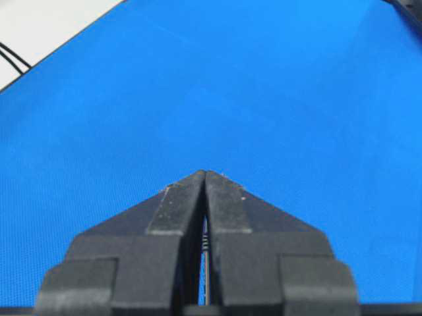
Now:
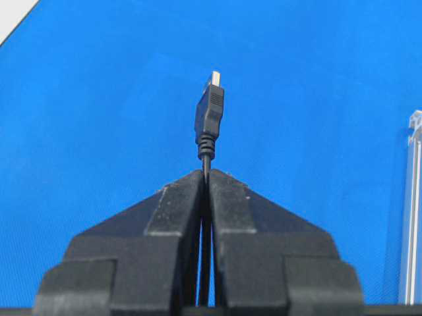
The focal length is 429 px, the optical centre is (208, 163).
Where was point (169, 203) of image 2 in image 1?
on the gripper
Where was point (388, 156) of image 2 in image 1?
[416, 216]
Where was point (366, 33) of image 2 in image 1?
[397, 103]
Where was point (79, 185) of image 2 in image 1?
[109, 191]
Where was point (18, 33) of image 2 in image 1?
[70, 46]
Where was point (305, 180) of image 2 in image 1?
[335, 225]
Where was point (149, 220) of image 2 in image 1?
on the gripper
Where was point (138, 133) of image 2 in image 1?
[174, 153]
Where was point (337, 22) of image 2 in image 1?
[370, 88]
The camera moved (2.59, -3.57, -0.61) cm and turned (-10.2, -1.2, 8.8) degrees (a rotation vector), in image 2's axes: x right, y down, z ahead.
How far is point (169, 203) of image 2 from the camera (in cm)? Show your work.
Match in image 1: it moves with the camera, so can't triangulate
Depth: about 11.6 cm
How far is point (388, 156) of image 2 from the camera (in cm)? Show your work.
Match in image 1: (416, 216)
Lens distortion: small
Without the rotation = (416, 216) rotated by (10.2, 1.2, -8.8) degrees = (427, 106)
Shift in y = 106 - 156 = -50 px
Pixels from centre = 106 - 163 = -57 px
Depth = (focal length * move down - pixels from centre * move ahead) / shift = (429 * (-3.57) - (-57) * (-0.61)) / (-50) = (-1531.53 - 34.77) / (-50) = -1566.3 / (-50) = 31.3 cm
